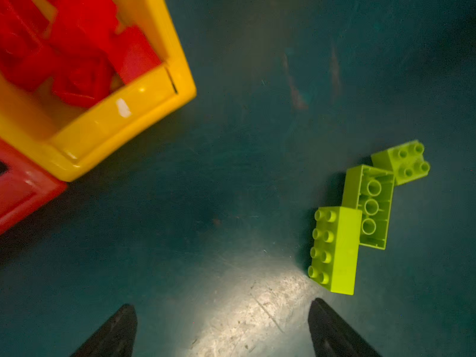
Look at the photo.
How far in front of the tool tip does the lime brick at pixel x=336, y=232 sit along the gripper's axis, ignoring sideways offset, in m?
~0.068 meters
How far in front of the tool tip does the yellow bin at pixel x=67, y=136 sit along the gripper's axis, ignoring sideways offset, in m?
~0.067 meters
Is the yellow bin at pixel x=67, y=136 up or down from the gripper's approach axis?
up
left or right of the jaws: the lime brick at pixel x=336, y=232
right
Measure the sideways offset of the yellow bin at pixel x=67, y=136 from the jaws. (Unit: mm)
left 100 millimeters
